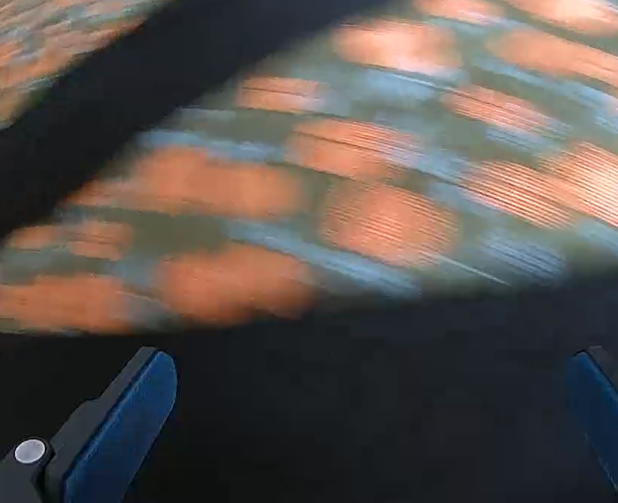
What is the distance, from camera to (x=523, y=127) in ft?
0.671

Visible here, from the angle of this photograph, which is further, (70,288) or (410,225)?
(70,288)

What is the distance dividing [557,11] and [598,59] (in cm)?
5.5

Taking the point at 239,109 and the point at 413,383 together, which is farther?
the point at 239,109

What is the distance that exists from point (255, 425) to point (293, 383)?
0.079ft

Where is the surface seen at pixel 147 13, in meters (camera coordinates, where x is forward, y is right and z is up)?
(0.364, -0.156, 0.213)

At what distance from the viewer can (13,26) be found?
0.533 meters

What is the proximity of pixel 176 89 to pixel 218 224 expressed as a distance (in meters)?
0.129

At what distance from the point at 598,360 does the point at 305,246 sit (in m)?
0.145

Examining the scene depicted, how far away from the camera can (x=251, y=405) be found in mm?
186

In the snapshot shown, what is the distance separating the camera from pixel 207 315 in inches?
8.40

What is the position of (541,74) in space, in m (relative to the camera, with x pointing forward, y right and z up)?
(0.216, 0.127, 0.097)

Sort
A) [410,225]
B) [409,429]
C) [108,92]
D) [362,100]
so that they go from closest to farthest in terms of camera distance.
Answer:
[409,429], [410,225], [362,100], [108,92]

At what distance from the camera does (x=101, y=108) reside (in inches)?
12.68

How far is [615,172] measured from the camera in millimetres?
176

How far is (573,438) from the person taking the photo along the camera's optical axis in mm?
139

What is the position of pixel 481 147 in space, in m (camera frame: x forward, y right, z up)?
(0.208, 0.083, 0.050)

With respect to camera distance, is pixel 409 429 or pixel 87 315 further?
pixel 87 315

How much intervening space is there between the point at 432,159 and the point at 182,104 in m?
0.178

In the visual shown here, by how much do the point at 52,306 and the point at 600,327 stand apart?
0.287 m

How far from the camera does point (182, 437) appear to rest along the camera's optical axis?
188 millimetres

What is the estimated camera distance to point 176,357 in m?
0.207

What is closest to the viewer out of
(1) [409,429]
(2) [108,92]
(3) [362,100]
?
(1) [409,429]
